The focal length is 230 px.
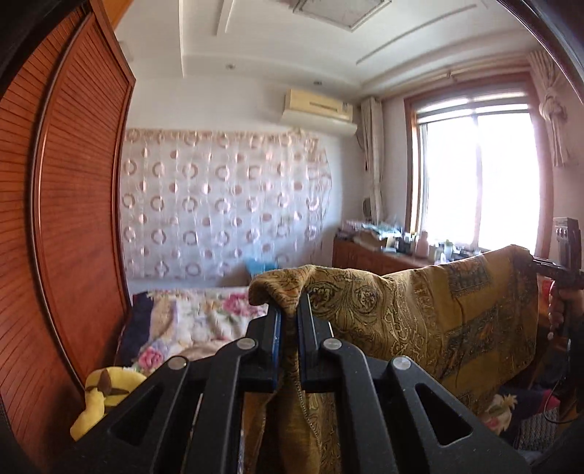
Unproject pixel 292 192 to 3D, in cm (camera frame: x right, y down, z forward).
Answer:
(2.4, -51.3, 229.4)

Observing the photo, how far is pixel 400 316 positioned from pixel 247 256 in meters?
2.17

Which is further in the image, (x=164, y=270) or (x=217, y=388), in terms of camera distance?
(x=164, y=270)

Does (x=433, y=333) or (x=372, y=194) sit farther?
(x=372, y=194)

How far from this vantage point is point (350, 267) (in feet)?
7.67

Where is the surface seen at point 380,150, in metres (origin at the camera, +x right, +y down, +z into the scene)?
(0.997, -1.015, 2.195)

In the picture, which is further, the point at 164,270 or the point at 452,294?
the point at 164,270

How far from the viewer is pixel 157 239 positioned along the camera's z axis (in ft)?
6.14

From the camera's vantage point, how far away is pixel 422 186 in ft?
6.37

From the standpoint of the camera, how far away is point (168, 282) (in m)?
1.98

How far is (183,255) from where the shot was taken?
2003 millimetres

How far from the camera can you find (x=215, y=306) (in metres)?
1.30

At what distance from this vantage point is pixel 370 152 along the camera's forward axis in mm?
2231

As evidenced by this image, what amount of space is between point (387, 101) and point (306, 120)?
1.02 metres

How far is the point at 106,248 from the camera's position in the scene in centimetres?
83.5

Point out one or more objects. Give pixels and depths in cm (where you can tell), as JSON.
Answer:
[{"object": "window", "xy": [478, 175]}, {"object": "yellow plush toy", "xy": [106, 389]}, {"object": "mustard-yellow paisley cloth", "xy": [438, 310], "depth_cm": 15.4}, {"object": "tall wooden wardrobe", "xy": [73, 204]}, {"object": "floral cover", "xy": [204, 320], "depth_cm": 112.8}]

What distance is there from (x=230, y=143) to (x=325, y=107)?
107.3 centimetres

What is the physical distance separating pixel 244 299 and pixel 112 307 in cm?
84.1
